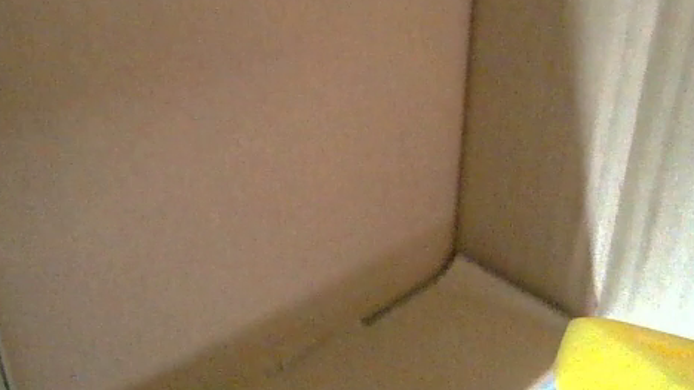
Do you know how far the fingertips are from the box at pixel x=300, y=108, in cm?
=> The fingertips are 7.4 cm from the box at pixel x=300, y=108.
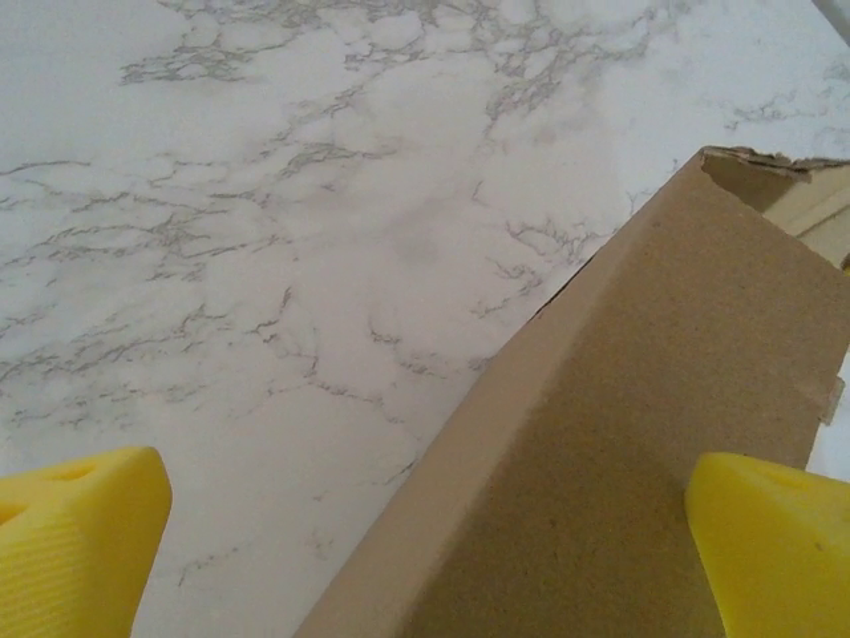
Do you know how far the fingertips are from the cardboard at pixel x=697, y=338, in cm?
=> The fingertips are 6.3 cm from the cardboard at pixel x=697, y=338.
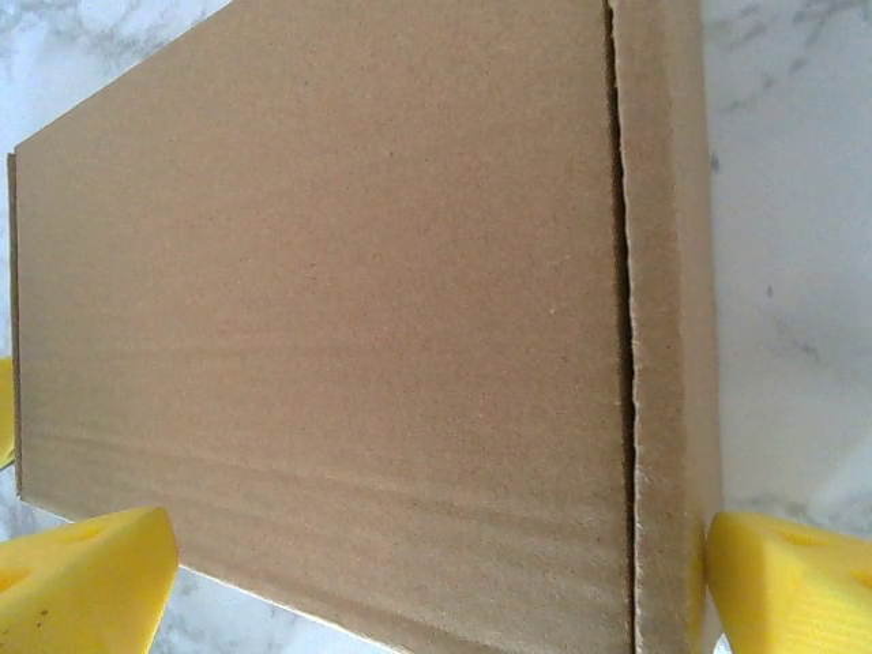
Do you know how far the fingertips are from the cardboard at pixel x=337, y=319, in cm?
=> The fingertips are 5.8 cm from the cardboard at pixel x=337, y=319.
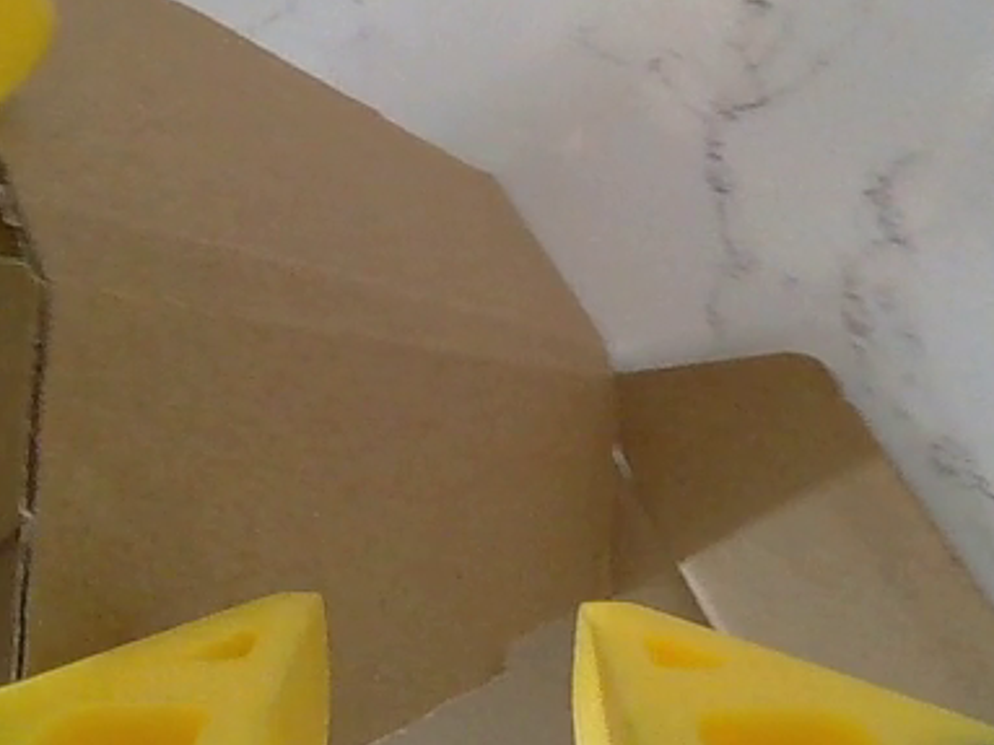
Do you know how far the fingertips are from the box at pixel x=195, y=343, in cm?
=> The fingertips are 3.9 cm from the box at pixel x=195, y=343.
